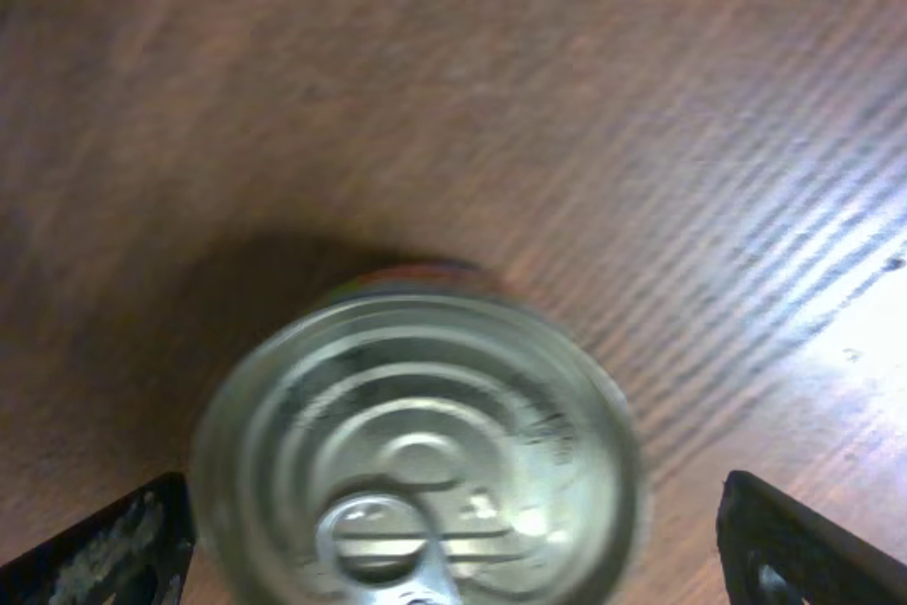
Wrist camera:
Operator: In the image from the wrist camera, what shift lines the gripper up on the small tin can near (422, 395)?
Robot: Left by 0.2 inches, then up by 0.8 inches.
